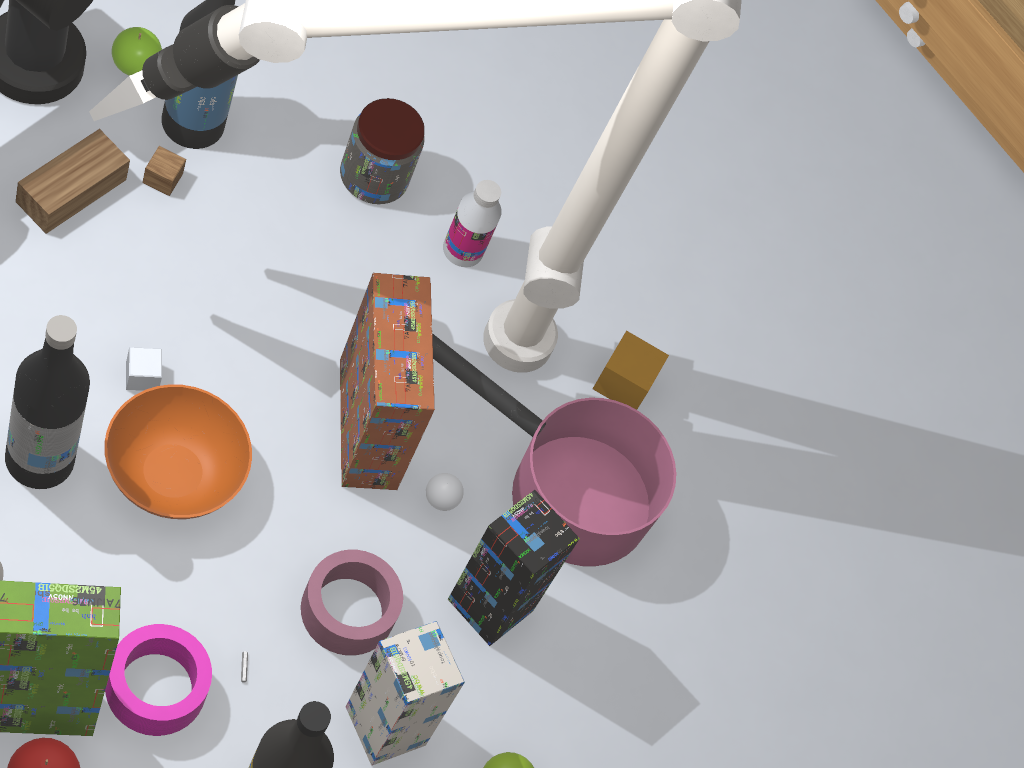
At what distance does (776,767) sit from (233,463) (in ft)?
2.269

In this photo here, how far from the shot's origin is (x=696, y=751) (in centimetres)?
278.8

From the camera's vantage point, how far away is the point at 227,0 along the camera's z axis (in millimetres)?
2771

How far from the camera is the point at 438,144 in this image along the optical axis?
3.076 metres

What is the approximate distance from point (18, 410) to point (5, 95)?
0.509 metres

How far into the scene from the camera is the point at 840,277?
3.127m

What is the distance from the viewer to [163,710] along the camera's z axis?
2.614 metres

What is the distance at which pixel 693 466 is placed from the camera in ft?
9.690

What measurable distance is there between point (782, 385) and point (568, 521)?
1.312ft

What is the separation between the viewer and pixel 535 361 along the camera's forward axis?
2.933m

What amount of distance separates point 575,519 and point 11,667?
71.7 cm

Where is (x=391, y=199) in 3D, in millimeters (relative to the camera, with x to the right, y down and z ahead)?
(-144, -221, 3008)

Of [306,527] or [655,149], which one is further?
[655,149]

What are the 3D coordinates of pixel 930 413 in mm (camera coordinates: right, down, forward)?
(510, 36, 3066)

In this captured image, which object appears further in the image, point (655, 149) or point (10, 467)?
point (655, 149)

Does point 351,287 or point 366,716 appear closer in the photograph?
point 366,716

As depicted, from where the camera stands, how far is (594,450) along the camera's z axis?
2.927 m
